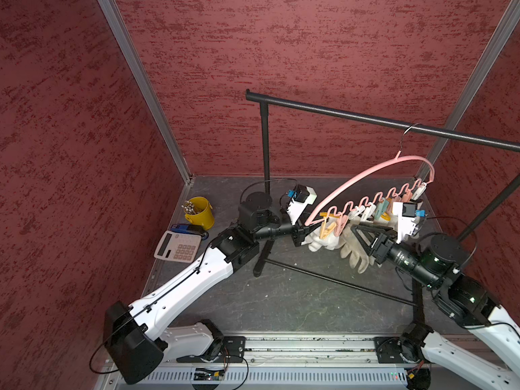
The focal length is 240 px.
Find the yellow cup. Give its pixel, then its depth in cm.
(199, 211), 94.8 cm
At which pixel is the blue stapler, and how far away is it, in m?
(196, 230), 0.975 m
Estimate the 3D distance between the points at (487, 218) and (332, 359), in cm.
58.1
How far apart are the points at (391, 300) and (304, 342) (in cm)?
33.1
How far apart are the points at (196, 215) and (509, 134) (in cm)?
110.0
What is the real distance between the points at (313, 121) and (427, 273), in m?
0.739
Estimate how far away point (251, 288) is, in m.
0.878
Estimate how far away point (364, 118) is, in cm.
48.7
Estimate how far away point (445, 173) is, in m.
1.074
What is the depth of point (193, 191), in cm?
118.9
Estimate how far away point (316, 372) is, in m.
0.722
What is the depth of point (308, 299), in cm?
85.8
